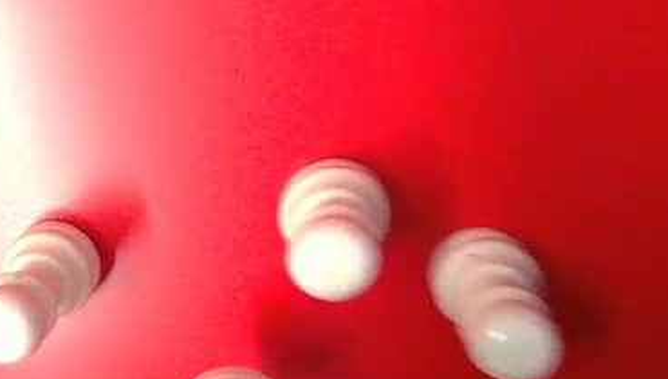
the surface at x=316, y=62 z distance from camera: 118 millimetres
the surface at x=315, y=38 z distance from camera: 117 millimetres
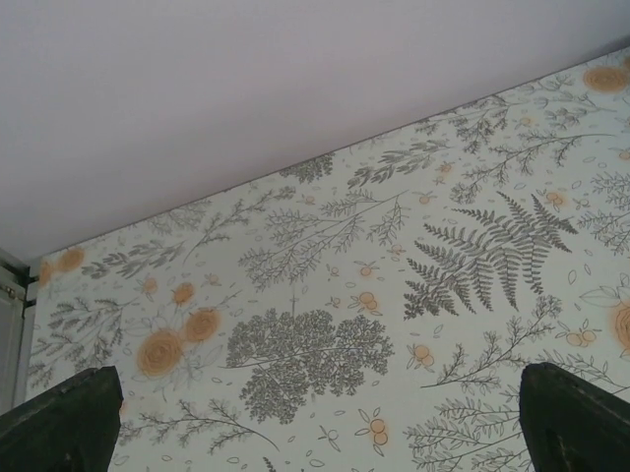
the surface at x=197, y=229 z distance from camera: 419 millimetres
the surface at x=455, y=139 z distance from camera: 418 millimetres
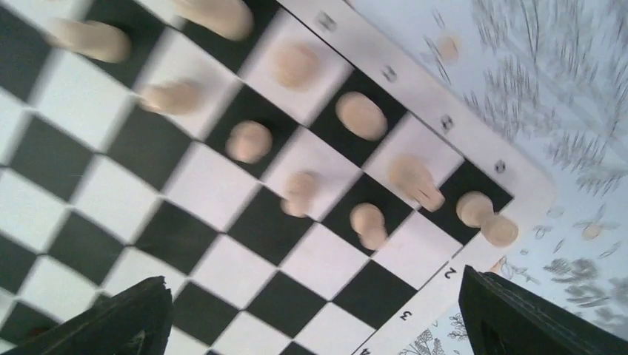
the surface at x=51, y=200 z distance from camera: 168 millimetres
the surface at x=484, y=66 z distance from camera: 150 millimetres
